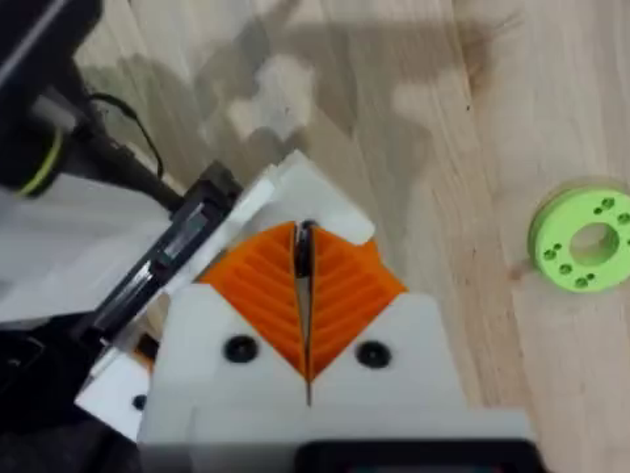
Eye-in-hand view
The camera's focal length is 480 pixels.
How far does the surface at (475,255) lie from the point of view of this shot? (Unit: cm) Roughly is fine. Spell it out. Forty-two centimetres
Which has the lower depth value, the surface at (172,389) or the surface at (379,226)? The surface at (172,389)
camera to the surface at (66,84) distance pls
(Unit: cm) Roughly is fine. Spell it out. Thirty-five centimetres
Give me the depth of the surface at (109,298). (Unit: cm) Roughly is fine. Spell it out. Twenty-one centimetres
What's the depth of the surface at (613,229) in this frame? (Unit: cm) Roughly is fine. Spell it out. Thirty-nine centimetres
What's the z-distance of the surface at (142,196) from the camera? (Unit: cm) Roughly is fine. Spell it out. Twenty centimetres
